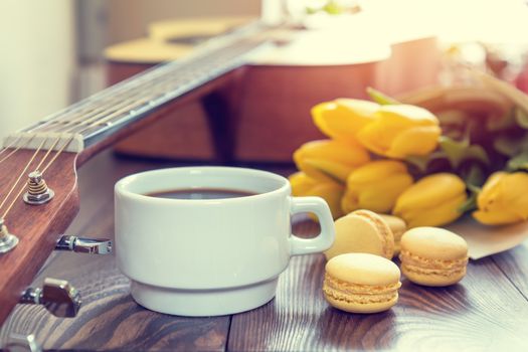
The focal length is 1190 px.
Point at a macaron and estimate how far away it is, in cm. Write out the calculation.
Pixel: (361, 283)
Opposite edges: (324, 281), (400, 285)
Span in pixels = sqrt((400 - 324)^2 + (285 - 281)^2) = 76 px
Real span ≈ 4.4 cm
Distance = focal length * real span / span in pixels = 1190 * 4.4 / 76 = 68.9 cm
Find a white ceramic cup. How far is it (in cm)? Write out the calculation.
Pixel: (209, 239)
Opposite edges: (117, 247), (332, 227)
Span in pixels = sqrt((332 - 117)^2 + (247 - 227)^2) = 216 px
Real span ≈ 12.3 cm
Distance = focal length * real span / span in pixels = 1190 * 12.3 / 216 = 67.8 cm
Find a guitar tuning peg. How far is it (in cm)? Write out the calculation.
Pixel: (54, 298)
Opposite edges: (23, 292), (80, 303)
Span in pixels = sqrt((80 - 23)^2 + (303 - 292)^2) = 58 px
Real span ≈ 3.0 cm
Distance = focal length * real span / span in pixels = 1190 * 3.0 / 58 = 61.6 cm
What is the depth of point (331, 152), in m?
0.890
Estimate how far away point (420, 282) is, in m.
0.746
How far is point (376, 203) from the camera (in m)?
0.867
